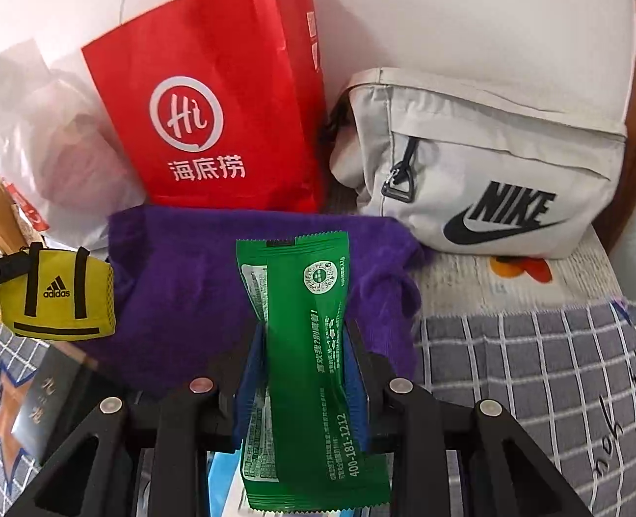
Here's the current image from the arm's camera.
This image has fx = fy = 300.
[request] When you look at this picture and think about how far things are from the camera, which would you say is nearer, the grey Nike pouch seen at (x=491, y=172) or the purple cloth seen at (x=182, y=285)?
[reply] the grey Nike pouch
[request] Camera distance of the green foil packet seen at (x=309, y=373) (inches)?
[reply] 4.1in
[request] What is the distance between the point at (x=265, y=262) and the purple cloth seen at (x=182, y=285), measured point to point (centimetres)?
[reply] 21.4cm
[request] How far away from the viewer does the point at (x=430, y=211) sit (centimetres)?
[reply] 27.1cm
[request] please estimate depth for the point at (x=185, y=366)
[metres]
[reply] 0.241m
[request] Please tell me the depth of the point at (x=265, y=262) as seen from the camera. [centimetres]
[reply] 13.0cm
